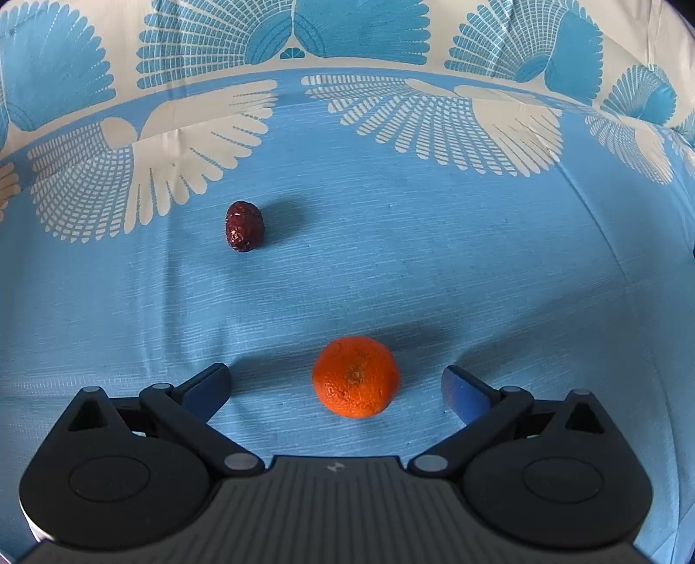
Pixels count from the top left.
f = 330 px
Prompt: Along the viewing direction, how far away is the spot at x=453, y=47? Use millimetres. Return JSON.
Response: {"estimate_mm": 245}

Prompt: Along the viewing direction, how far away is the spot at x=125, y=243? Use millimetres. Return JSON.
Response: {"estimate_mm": 179}

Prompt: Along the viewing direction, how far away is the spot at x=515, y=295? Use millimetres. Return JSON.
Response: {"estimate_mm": 167}

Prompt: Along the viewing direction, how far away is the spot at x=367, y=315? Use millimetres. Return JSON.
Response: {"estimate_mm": 161}

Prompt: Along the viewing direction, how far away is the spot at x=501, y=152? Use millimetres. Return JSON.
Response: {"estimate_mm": 223}

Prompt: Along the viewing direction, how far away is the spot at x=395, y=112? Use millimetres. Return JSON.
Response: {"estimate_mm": 237}

